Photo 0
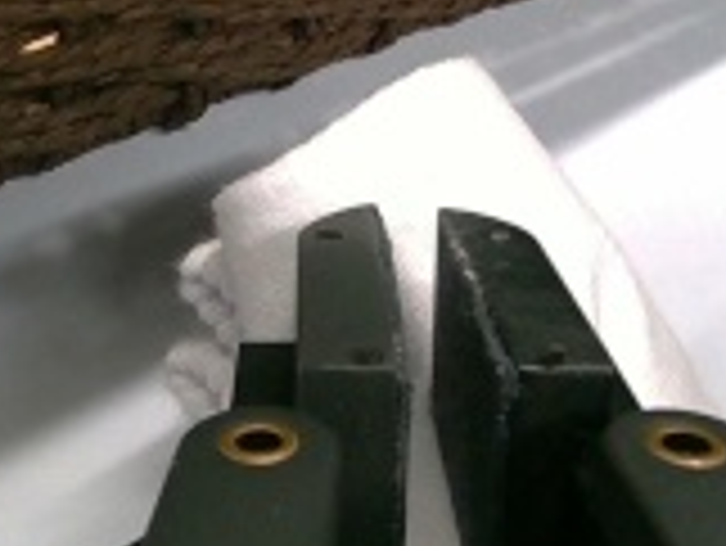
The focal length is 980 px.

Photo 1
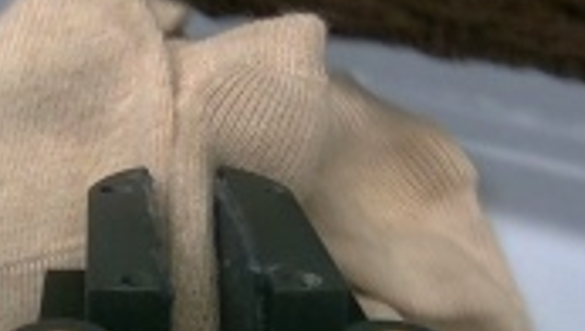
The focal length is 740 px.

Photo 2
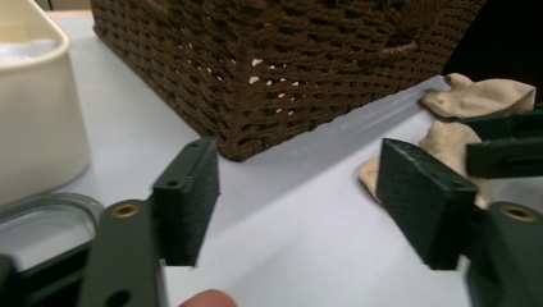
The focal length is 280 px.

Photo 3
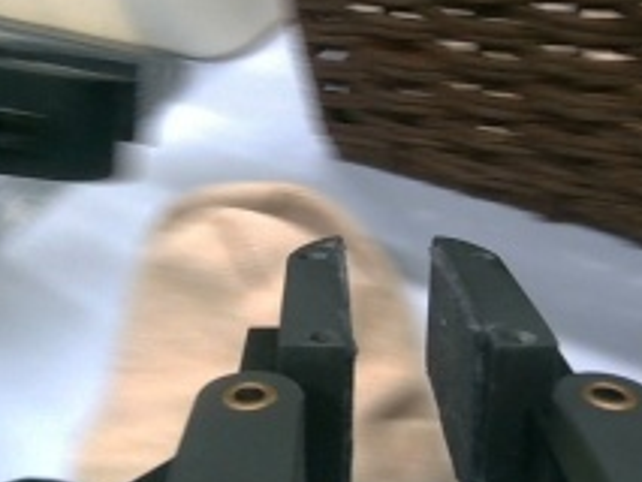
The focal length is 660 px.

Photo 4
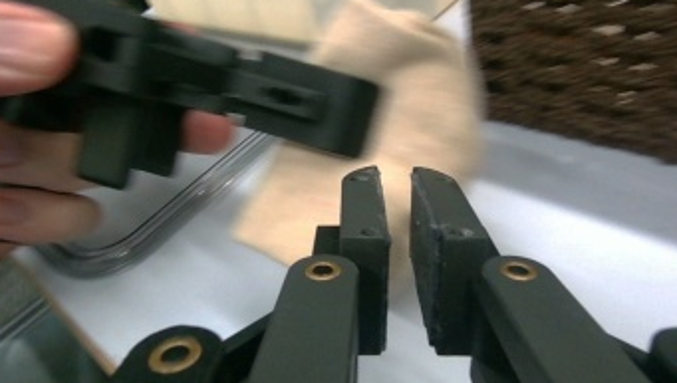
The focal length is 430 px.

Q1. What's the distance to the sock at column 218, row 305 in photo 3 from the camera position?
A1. ~151 mm

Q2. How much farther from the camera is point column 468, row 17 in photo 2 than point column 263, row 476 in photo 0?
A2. 267 mm

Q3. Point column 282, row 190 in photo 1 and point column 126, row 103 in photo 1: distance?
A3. ~25 mm

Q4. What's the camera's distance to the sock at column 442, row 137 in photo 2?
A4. ~188 mm

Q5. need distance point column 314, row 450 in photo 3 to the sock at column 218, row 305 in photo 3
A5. ~81 mm

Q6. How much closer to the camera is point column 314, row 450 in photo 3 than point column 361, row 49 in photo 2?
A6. 144 mm

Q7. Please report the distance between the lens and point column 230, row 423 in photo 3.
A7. ~66 mm

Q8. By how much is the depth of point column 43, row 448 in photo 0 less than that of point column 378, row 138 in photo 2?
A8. 127 mm

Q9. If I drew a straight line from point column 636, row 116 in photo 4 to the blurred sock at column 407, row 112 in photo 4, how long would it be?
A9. ~98 mm

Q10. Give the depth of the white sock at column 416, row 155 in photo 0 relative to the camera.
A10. ~106 mm

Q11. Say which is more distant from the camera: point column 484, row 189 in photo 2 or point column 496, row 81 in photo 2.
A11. Point column 496, row 81 in photo 2

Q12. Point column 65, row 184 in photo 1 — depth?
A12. ~97 mm

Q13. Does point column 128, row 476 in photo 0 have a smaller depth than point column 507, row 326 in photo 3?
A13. Nope

